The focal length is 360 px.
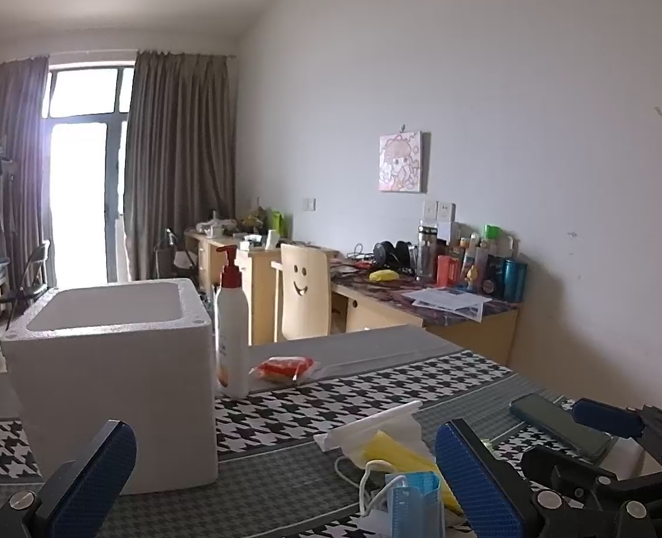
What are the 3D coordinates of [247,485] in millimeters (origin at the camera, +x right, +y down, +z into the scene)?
(-70, 189, 272)

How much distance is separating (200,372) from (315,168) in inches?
85.01

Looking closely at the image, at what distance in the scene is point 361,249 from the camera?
1.94 m

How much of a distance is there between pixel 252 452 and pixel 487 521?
1.001 feet

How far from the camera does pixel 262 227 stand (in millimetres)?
2867

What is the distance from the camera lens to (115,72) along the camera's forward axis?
2.87 m

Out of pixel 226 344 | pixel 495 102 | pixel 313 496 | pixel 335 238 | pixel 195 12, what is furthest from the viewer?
pixel 195 12

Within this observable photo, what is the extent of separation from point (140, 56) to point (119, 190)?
143.6 centimetres

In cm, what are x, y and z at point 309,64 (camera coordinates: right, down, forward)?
(-10.7, -143.5, 225.3)

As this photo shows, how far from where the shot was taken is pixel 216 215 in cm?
334.1

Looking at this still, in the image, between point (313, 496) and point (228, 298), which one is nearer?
point (313, 496)

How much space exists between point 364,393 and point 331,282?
2.447 feet

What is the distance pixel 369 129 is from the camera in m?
1.82

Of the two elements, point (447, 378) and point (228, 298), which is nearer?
point (228, 298)

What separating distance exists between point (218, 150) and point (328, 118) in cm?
178.3

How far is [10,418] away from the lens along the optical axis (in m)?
0.28

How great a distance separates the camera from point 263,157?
2.96 metres

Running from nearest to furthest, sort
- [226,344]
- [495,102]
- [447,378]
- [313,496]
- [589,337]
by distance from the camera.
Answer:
[313,496] → [226,344] → [447,378] → [589,337] → [495,102]

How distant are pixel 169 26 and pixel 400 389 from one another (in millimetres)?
3981

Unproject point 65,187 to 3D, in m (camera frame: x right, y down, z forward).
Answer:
(-2.542, -0.897, 2.804)

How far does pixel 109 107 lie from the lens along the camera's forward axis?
2917 millimetres

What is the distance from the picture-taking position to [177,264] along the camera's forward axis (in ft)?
9.55
